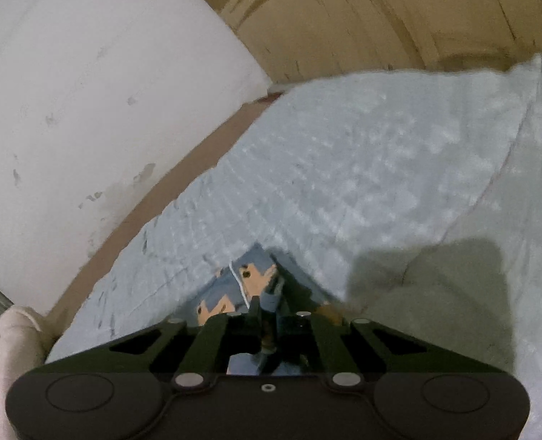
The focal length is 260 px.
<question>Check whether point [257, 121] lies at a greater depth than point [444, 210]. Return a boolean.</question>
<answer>true</answer>
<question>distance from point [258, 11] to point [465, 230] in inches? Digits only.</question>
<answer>39.3</answer>
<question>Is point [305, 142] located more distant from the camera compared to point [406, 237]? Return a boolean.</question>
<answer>true</answer>
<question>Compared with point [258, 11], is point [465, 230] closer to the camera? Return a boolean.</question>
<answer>true</answer>
